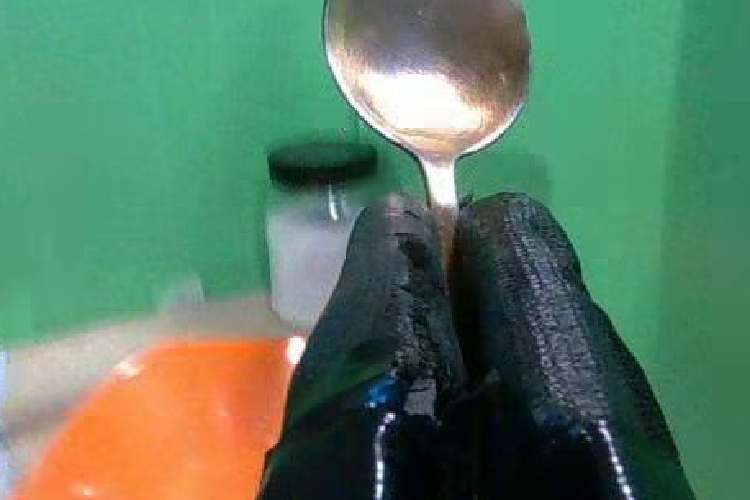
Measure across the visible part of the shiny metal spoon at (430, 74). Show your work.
Real size ≈ 3.7 cm
Edges: (362, 117), (524, 18)
Size in the image = √((524 - 362)² + (117 - 18)²) = 190 px
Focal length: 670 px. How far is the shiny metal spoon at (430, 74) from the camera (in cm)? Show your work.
Depth = focal length · real size / size in the image = 670 · 3.7 / 190 = 13.0 cm
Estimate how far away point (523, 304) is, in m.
0.071
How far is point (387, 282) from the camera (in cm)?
7.1
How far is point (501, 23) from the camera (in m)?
0.127
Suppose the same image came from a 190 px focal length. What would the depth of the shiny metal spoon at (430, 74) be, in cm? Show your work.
Depth = focal length · real size / size in the image = 190 · 3.7 / 190 = 3.7 cm
